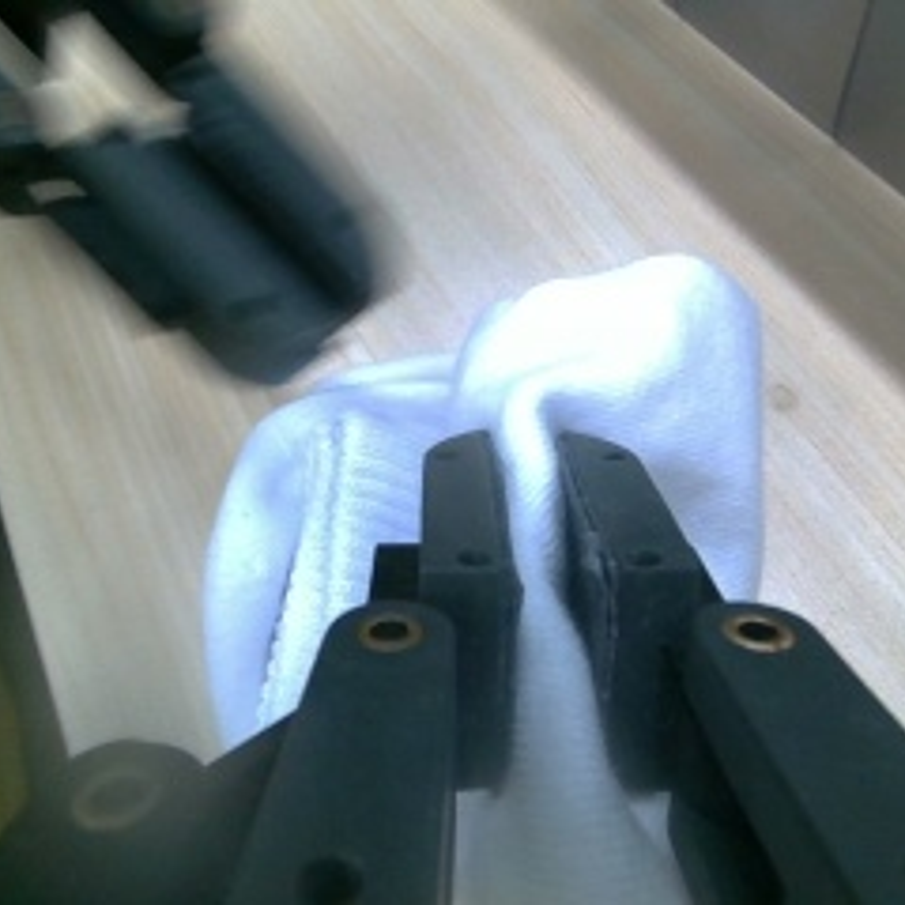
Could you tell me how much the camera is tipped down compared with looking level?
62 degrees
